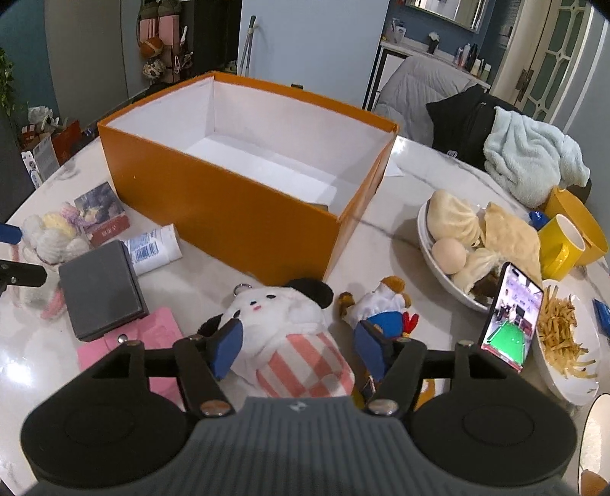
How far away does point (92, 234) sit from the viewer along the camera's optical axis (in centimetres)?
26.0

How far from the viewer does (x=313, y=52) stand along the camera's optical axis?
4.837 ft

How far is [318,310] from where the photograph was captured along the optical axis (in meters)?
0.20

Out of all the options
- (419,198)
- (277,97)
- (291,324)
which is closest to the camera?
(291,324)

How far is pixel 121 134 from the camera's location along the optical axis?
0.22 m

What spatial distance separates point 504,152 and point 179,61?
9.200 ft

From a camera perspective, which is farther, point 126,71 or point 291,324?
point 126,71

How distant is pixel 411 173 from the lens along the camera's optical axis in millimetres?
455

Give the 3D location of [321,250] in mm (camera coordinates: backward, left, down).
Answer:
(-205, -15, -5)

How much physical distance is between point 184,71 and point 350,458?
3153 mm

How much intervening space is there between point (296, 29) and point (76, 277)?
186.4 centimetres

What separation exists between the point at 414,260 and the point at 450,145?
601mm

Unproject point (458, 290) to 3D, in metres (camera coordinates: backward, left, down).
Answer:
(-0.251, -0.156, 0.032)

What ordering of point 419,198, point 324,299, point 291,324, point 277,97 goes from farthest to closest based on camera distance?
point 419,198, point 277,97, point 324,299, point 291,324

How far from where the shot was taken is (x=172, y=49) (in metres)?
1.95

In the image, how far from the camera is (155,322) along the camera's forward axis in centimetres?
21.3

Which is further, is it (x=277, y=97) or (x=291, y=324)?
(x=277, y=97)

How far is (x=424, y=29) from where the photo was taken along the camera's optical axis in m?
1.50

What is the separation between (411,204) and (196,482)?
422 mm

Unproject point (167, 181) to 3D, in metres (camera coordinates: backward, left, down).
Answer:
(-0.236, 0.123, -0.070)

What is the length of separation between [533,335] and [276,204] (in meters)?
0.29

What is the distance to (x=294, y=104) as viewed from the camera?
0.35m

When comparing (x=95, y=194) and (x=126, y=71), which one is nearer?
(x=95, y=194)
